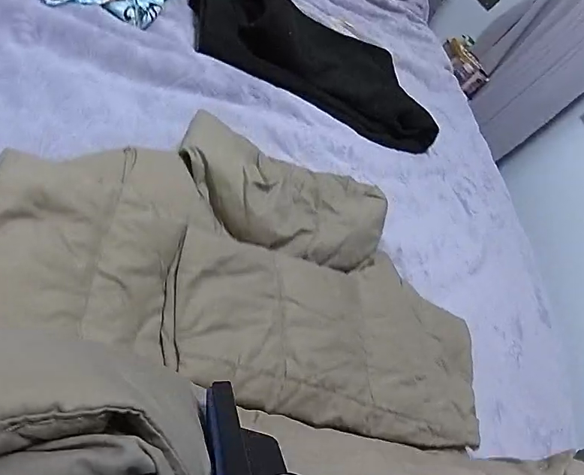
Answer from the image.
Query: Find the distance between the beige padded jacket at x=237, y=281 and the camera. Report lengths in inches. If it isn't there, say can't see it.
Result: 15.2
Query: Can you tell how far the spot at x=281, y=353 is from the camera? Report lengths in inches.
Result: 14.7
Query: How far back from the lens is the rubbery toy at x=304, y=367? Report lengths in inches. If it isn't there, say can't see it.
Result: can't see it
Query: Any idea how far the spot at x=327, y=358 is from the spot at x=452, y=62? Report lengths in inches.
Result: 77.3
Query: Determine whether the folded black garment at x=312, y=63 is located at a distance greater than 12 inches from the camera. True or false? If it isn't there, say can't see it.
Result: true
